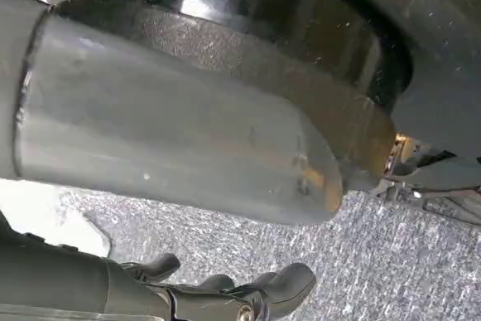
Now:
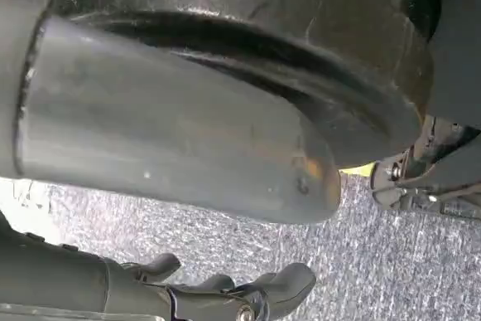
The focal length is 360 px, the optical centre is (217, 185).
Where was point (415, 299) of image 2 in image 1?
[387, 285]
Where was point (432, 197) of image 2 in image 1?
[417, 194]
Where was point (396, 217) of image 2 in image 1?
[381, 207]
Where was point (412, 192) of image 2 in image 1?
[399, 186]
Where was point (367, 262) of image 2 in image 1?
[348, 246]
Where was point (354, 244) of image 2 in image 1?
[338, 228]
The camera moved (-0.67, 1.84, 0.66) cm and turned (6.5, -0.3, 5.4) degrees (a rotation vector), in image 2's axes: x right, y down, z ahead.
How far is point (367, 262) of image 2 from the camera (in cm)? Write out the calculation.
Match in image 1: (348, 246)
Lens distortion: small
Without the rotation = (348, 246) rotated by (-6.5, 0.3, -5.4) degrees = (361, 276)
Parallax in y = 276 - 262 = 14 px
Pixels from centre = 276 - 185 = 91 px
Depth = (focal length * move down - pixels from centre * move ahead) / parallax = (360 * 1.84 - 91 * 0.66) / 14 = (662.4 - 60.06) / 14 = 602.34 / 14 = 43.0 cm
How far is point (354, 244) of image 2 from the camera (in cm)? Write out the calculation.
Match in image 1: (338, 228)
Lens distortion: small
Without the rotation = (338, 228) rotated by (-6.5, 0.3, -5.4) degrees = (348, 258)
Parallax in y = 258 - 244 = 14 px
Pixels from centre = 258 - 185 = 73 px
Depth = (focal length * move down - pixels from centre * move ahead) / parallax = (360 * 1.84 - 73 * 0.66) / 14 = (662.4 - 48.18) / 14 = 614.22 / 14 = 43.9 cm
